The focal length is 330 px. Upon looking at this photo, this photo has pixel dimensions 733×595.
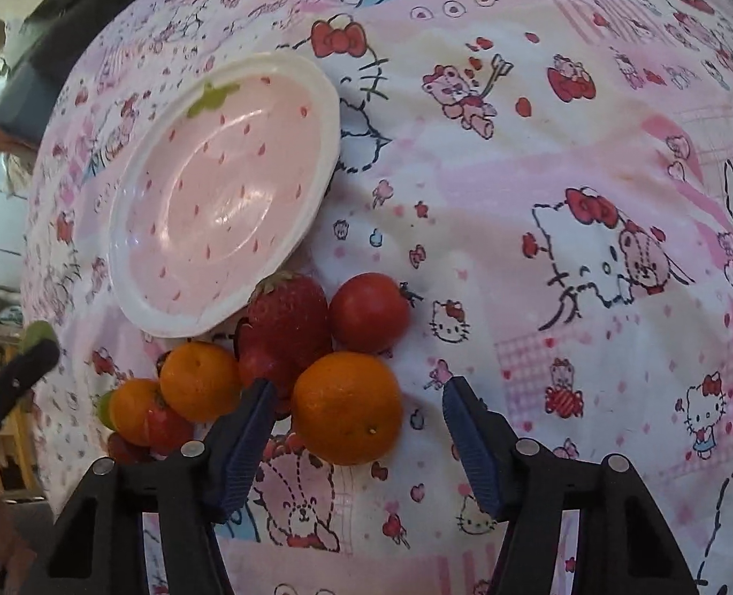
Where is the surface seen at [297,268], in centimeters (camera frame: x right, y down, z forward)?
(-3.3, -1.4, 15.7)

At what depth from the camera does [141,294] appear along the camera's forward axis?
0.599ft

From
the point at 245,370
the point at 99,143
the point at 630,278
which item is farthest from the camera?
the point at 99,143

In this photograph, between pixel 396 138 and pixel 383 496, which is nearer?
pixel 383 496

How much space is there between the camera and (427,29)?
143 mm

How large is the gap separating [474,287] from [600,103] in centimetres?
11.7

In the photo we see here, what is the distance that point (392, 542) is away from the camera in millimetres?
105

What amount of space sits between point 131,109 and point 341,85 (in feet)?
0.826

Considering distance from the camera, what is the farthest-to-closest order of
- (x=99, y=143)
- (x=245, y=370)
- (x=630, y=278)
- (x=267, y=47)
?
(x=99, y=143), (x=267, y=47), (x=245, y=370), (x=630, y=278)

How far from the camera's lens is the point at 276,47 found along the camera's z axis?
178mm

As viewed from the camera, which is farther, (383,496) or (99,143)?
(99,143)

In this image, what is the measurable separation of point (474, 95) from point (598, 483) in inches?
6.55

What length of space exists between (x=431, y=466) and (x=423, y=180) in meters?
0.118

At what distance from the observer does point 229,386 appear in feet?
0.469

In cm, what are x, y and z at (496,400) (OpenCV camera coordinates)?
(4.8, 3.8, 11.1)

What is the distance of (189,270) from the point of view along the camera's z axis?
0.191 metres

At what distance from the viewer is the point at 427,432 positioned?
120 millimetres

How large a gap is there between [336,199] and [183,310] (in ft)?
0.356

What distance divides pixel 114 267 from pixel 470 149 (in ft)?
0.788

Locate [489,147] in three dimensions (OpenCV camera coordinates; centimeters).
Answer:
(5.7, -6.9, 13.3)

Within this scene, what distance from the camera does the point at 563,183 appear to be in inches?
4.52

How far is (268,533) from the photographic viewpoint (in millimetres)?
126
